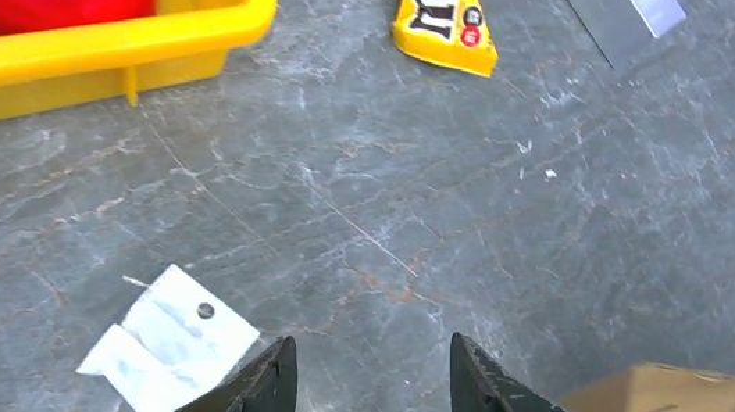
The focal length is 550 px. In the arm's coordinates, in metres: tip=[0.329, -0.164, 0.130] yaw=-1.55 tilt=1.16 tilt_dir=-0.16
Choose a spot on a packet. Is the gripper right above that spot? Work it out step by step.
Packet: pixel (441, 27)
Where the gripper would land: (280, 382)
Gap right in the image ≈ 0.080 m
Gap up in the image ≈ 0.201 m
Image right, in the arm's axes = (cos(yaw), sin(yaw)) = (cos(-1.55), sin(-1.55)) = (0.021, -1.000)
Image up, in the arm's axes = (-sin(yaw), cos(yaw)) = (1.000, 0.021)
Move = gap right × image right + gap up × image up = 0.080 × (0.021, -1.000) + 0.201 × (1.000, 0.021) = (0.203, -0.076) m
Target = tip + move = (0.329, -0.164) + (0.203, -0.076) = (0.532, -0.240) m
Length of the move = √(0.203² + (-0.076)²) = 0.217 m
Lined up (within 0.02 m)? 0.217 ≥ 0.02, so no
